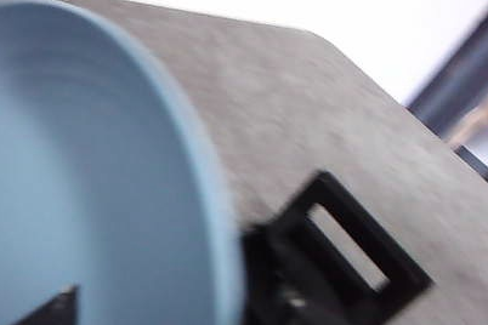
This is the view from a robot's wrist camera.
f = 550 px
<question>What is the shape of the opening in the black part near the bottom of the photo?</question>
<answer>The opening is a long, narrow rectangle.</answer>
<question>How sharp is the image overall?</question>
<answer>The image is noticeably blurred.</answer>
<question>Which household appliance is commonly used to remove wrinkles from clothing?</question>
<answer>An iron</answer>
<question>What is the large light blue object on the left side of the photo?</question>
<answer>A plate or shallow bowl</answer>
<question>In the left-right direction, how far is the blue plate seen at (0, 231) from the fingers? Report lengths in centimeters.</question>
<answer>6.8 centimetres left</answer>
